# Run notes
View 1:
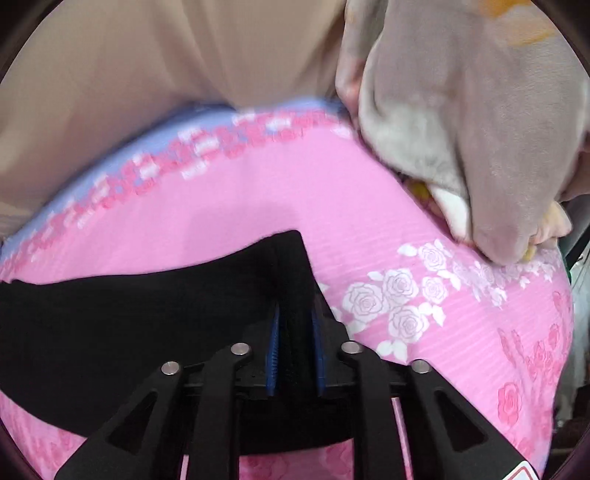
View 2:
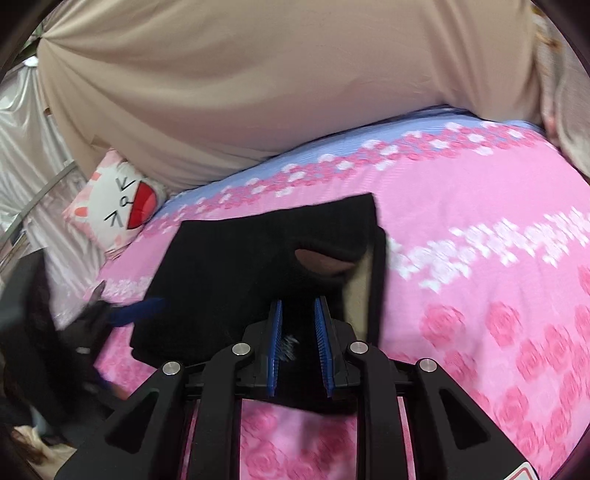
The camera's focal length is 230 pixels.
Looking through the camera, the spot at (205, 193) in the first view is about 0.172 m away.
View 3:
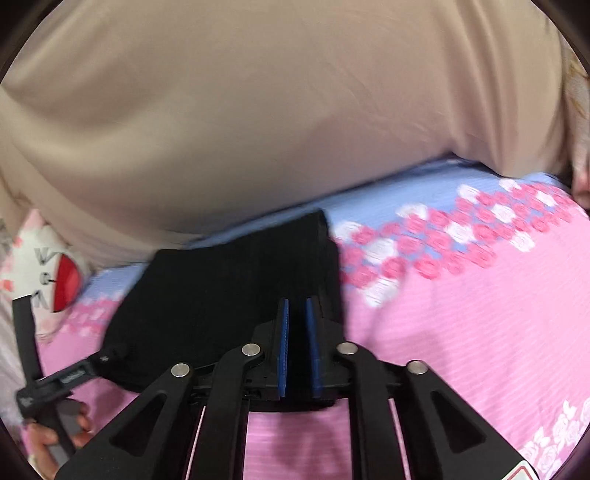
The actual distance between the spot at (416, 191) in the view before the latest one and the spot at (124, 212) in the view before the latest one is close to 0.896 m.
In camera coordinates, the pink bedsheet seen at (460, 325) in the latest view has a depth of 0.148 m.
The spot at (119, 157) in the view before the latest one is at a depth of 0.660 m.
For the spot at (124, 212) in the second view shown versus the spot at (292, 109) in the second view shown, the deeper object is the spot at (124, 212) in the second view shown.
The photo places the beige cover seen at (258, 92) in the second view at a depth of 0.385 m.
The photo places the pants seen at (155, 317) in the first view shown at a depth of 0.110 m.
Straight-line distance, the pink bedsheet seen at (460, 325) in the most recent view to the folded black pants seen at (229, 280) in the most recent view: 0.228 m.
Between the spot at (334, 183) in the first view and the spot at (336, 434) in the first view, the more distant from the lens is the spot at (334, 183) in the first view.
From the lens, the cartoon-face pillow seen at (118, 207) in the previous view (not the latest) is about 0.648 m away.
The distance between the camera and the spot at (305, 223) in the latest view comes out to 0.251 m.
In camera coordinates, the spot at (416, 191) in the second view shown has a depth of 0.273 m.
